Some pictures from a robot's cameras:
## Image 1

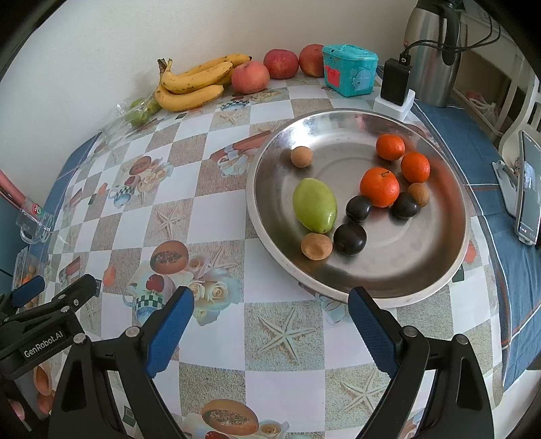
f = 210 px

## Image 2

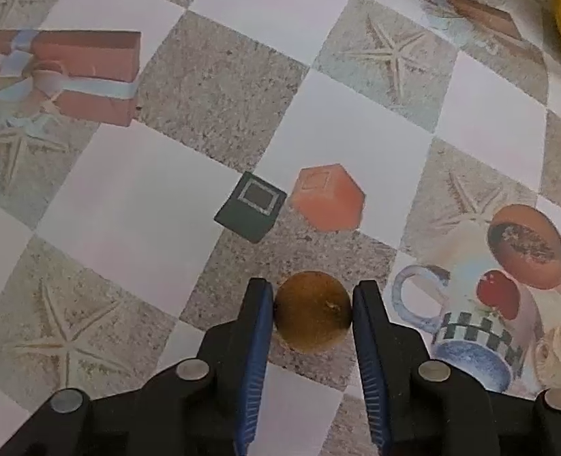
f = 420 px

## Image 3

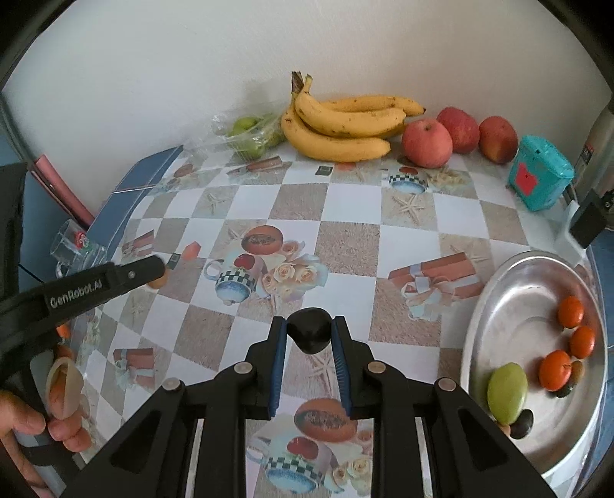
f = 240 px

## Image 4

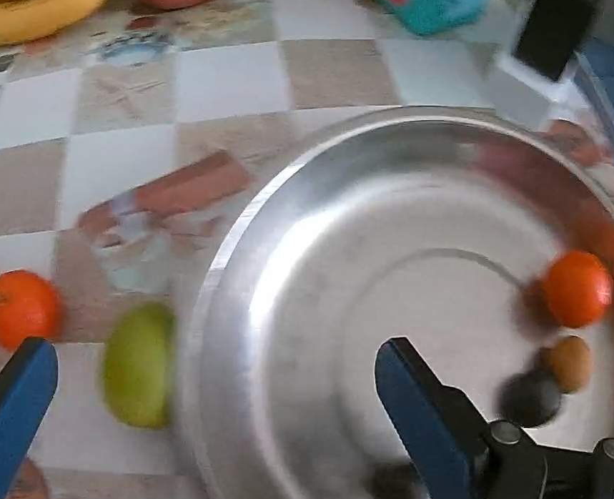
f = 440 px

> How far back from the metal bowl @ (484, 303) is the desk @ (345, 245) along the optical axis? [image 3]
3.6 in.
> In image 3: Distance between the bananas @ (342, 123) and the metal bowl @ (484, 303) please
10.6 in.
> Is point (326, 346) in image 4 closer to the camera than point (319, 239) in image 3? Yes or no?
Yes.
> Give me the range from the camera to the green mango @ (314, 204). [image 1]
6.6 in.
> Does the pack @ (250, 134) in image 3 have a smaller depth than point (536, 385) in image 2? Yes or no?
No.
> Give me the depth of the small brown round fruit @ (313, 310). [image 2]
4.8 in.
